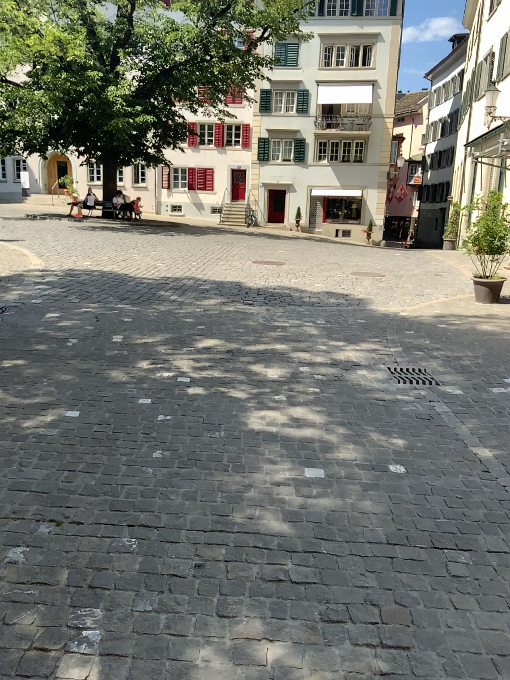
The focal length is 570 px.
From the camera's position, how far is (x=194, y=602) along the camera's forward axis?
200 centimetres

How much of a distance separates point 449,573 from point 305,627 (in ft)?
2.27

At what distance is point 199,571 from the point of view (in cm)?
218

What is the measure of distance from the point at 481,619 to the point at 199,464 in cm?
156

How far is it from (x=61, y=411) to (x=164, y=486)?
1.20m

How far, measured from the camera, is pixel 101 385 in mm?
4234

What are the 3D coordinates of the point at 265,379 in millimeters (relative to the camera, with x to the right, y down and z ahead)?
(79, 346, 4691)

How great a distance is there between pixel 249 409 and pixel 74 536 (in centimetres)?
183

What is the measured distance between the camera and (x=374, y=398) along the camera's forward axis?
439cm

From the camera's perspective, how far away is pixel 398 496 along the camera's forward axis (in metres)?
2.86

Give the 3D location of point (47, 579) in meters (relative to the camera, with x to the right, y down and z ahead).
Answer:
(-0.76, 0.88, 2.08)

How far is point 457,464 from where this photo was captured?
10.8 ft

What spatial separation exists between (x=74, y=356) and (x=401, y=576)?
3502 millimetres

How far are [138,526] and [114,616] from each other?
0.55 meters

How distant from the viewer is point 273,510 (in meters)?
2.66

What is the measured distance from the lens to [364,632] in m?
1.91

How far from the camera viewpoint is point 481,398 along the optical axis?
14.7ft

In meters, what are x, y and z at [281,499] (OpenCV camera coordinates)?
(0.12, 0.79, 2.76)
